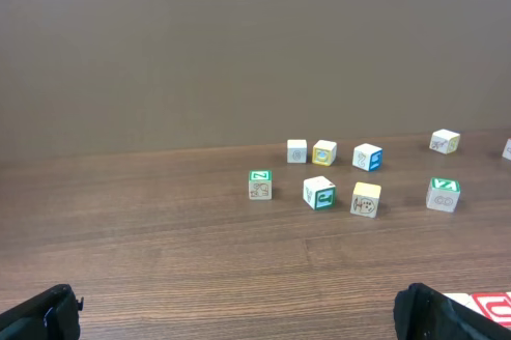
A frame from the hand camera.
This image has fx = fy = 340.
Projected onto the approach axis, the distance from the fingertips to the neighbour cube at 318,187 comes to 12.3 in.
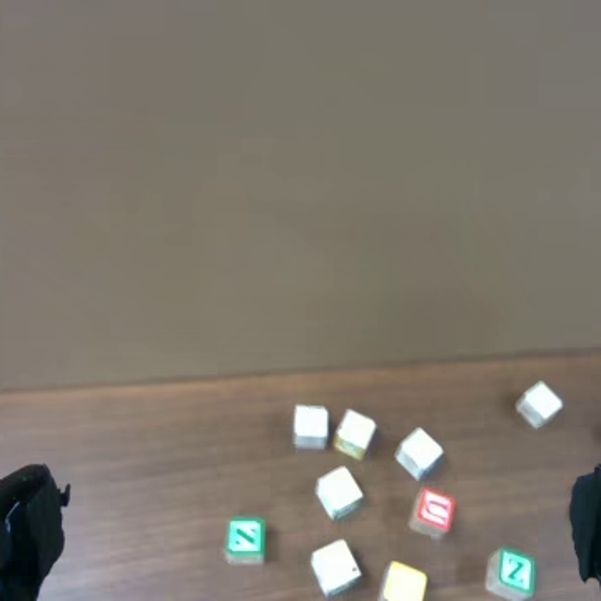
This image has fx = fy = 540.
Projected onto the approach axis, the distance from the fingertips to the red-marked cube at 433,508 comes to 11.3 in.
